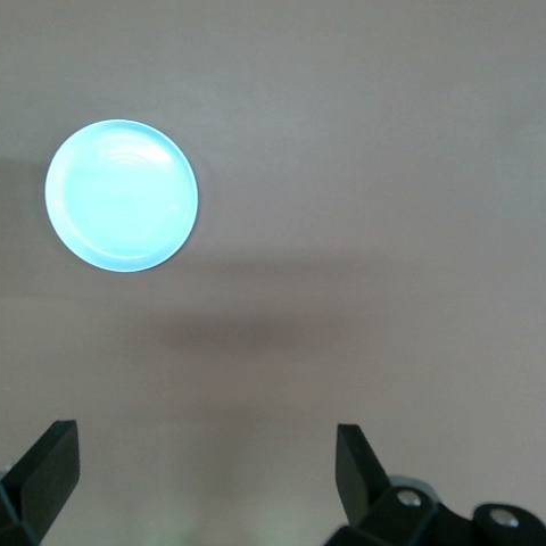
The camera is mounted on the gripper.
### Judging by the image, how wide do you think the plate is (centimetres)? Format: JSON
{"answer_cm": 18.8}

